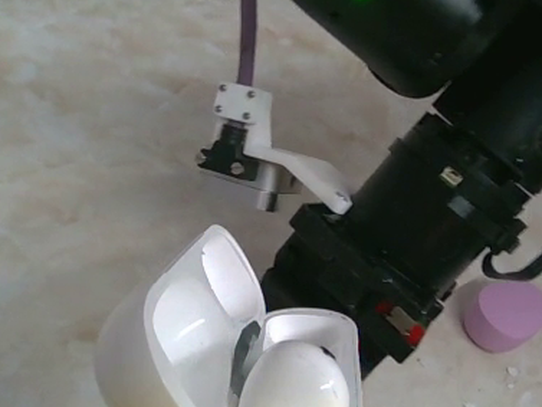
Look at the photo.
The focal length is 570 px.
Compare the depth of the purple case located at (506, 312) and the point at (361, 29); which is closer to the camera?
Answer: Depth-wise, of the purple case located at (506, 312) and the point at (361, 29), the nearer is the point at (361, 29).
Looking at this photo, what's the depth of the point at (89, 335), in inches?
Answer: The point at (89, 335) appears at a camera distance of 11.0 in.
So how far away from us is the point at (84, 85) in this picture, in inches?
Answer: The point at (84, 85) has a depth from the camera of 16.1 in.
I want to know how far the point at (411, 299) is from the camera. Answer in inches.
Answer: The distance between the lens and the point at (411, 299) is 7.9 in.
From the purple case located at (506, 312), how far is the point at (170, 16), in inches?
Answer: The vector from the purple case located at (506, 312) to the point at (170, 16) has a length of 14.4 in.
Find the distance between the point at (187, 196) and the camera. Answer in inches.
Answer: In camera coordinates, the point at (187, 196) has a depth of 14.3 in.
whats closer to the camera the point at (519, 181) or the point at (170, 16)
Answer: When the point at (519, 181) and the point at (170, 16) are compared by distance to the camera, the closer is the point at (519, 181).
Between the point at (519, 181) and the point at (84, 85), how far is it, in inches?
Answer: Measured point to point, the point at (84, 85) and the point at (519, 181) are 12.2 in apart.
